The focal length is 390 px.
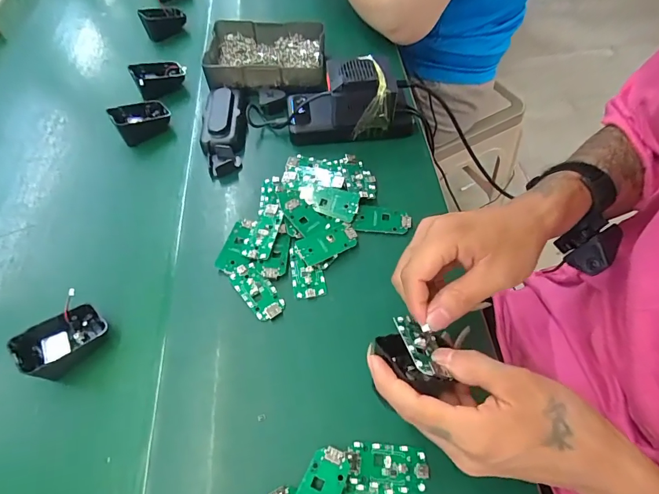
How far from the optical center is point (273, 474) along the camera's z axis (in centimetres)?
29.7

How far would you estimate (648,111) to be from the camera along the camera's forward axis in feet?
1.135

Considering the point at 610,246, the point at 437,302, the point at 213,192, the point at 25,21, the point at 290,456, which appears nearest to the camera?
the point at 437,302

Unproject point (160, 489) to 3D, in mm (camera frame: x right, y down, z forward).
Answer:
(-128, 184, 296)

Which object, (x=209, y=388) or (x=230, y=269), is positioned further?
(x=230, y=269)

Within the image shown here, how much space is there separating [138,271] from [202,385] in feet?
0.521

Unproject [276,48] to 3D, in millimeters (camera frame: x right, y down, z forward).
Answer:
(-78, -294, 578)

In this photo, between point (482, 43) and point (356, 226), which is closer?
point (356, 226)

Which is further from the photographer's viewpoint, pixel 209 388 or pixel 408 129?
pixel 408 129

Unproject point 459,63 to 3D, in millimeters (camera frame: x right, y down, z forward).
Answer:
(227, -321, 684)

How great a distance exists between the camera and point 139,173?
0.496m

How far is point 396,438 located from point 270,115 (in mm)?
415

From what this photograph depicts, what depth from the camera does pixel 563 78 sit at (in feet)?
5.559

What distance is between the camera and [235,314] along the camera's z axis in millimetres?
371

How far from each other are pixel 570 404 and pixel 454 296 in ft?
0.296

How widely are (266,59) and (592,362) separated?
21.82 inches

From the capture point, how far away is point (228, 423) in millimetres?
319

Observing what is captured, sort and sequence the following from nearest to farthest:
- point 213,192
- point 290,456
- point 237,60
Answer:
point 290,456
point 213,192
point 237,60

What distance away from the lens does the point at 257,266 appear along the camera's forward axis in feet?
1.287

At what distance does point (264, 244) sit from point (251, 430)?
172 millimetres

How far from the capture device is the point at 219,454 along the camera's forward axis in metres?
0.307

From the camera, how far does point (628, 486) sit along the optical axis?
0.722 feet

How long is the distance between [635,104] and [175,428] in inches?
19.63
